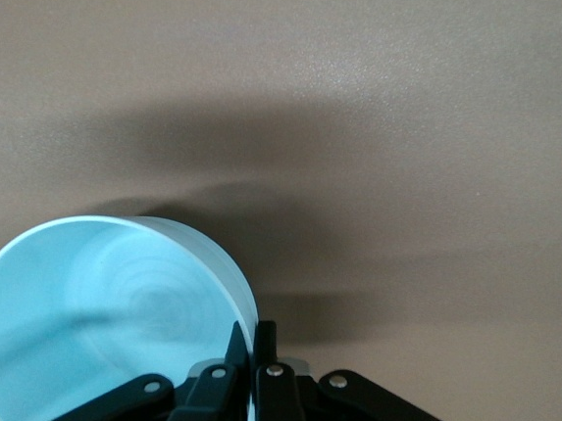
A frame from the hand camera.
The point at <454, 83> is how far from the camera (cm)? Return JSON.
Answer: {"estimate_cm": 15.6}
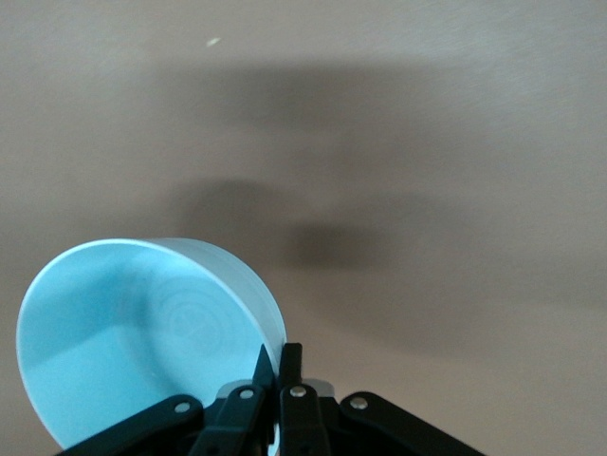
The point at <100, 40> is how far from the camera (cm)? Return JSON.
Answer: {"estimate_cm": 23.8}
